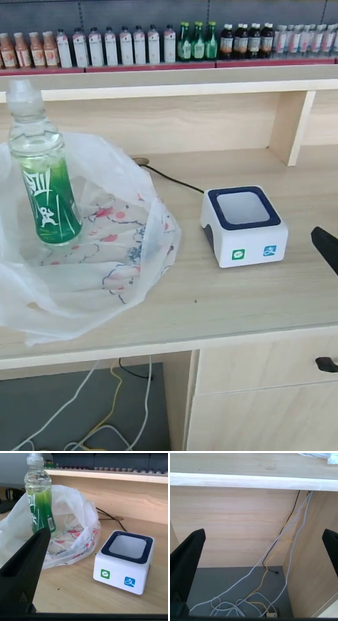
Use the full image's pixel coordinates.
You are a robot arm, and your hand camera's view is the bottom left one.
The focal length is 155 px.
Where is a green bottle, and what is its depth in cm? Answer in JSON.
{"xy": [39, 497], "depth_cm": 40.8}
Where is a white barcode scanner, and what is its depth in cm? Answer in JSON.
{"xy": [124, 561], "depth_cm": 27.4}
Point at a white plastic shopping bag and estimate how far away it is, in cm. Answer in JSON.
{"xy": [73, 523], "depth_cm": 54.5}
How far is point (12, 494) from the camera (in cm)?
81.3
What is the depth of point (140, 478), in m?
0.474
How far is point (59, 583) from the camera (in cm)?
30.3
